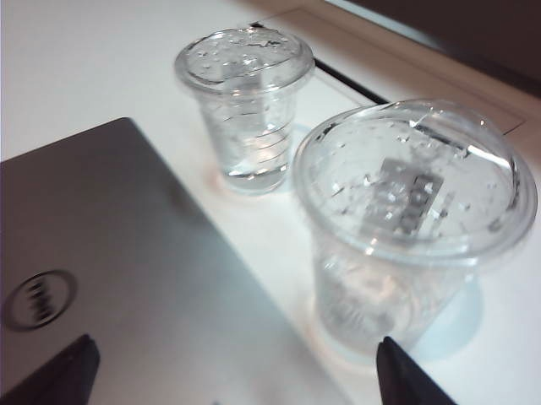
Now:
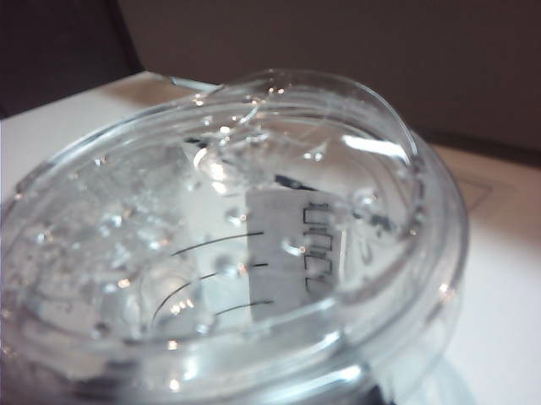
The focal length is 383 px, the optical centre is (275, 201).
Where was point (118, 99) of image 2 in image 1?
out of view
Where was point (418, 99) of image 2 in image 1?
[481, 29]
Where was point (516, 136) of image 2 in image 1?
out of view
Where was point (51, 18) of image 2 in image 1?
out of view
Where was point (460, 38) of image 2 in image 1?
out of view
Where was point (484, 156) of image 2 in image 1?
[522, 92]
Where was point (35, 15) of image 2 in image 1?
out of view
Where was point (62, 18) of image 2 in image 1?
out of view
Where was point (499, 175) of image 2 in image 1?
[530, 111]
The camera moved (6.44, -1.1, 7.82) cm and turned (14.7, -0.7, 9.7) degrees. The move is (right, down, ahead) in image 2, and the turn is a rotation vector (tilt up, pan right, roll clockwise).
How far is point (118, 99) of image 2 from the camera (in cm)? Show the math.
Match in image 1: out of view, so can't triangulate
Depth by eye ≈ 78.6 cm
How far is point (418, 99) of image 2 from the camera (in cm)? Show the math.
Match in image 1: (481, 29)
Lens distortion: small
With the camera's turn undone = (481, 29) rotated by (-14.7, 0.7, -9.7) degrees = (448, 107)
Shift in x = 448 - 418 = 30 px
Pixels from centre = 448 - 275 = 173 px
Depth = (focal length × move right - pixels from centre × move ahead) / shift = (383 × 6.44 - 173 × 7.82) / 30 = (2466.52 - 1352.86) / 30 = 1113.66 / 30 = 37.1 cm
